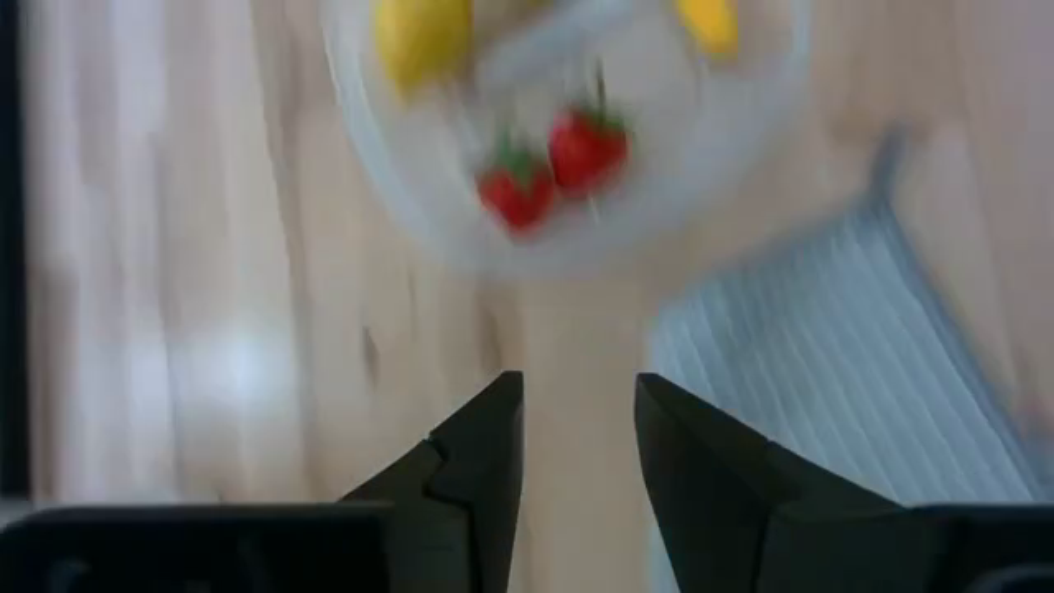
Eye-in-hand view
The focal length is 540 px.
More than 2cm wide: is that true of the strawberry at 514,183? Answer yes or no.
Yes
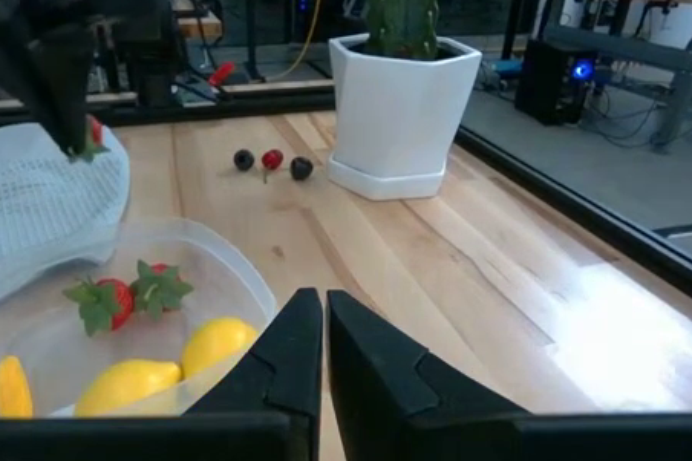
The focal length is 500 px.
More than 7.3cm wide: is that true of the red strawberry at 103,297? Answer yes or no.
No
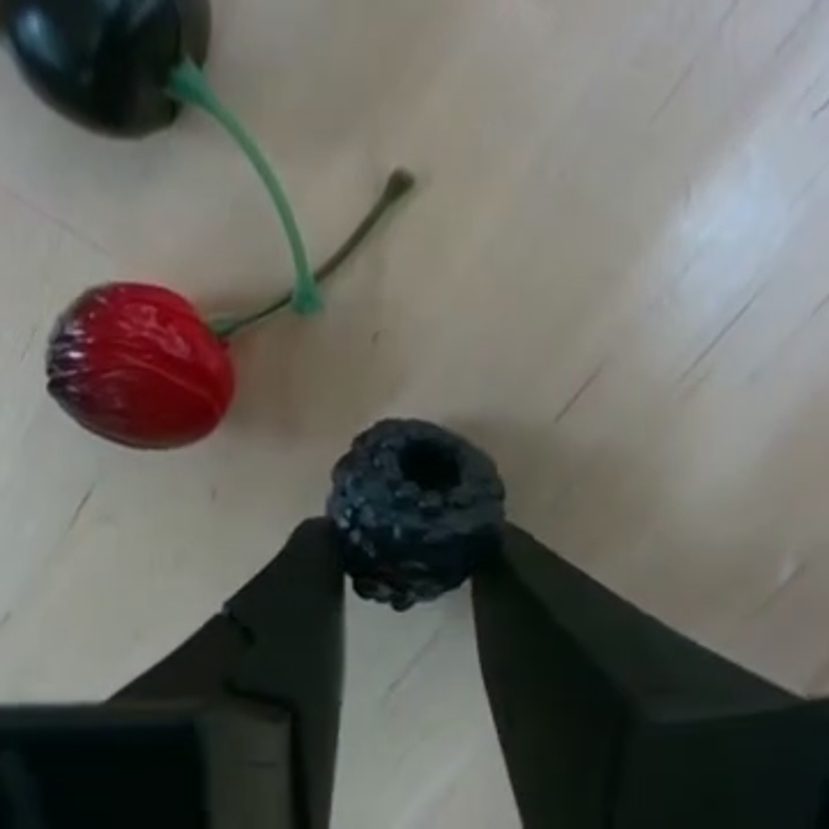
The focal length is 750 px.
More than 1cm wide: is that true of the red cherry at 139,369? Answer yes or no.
Yes
